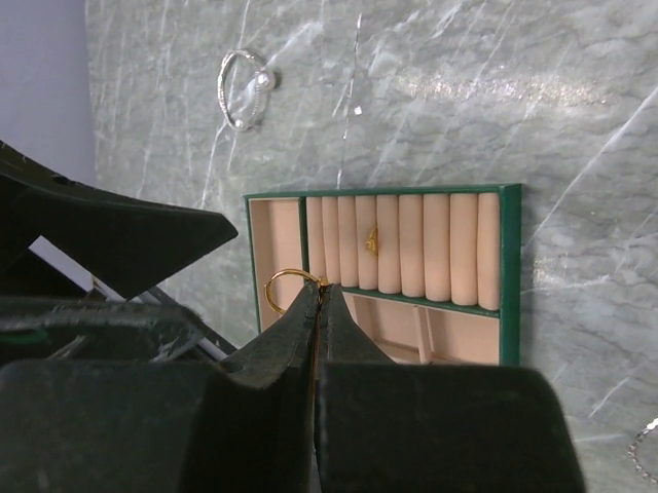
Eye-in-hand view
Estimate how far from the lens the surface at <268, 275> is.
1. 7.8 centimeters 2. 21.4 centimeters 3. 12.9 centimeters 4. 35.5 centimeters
4
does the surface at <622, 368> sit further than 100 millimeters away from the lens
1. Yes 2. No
1
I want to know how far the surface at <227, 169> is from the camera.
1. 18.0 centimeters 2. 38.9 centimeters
2
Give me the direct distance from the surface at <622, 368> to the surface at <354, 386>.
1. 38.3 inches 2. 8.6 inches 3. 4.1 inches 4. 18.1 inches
2
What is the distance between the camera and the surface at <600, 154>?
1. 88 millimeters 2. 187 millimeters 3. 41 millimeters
2
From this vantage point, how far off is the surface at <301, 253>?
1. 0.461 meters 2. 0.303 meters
2
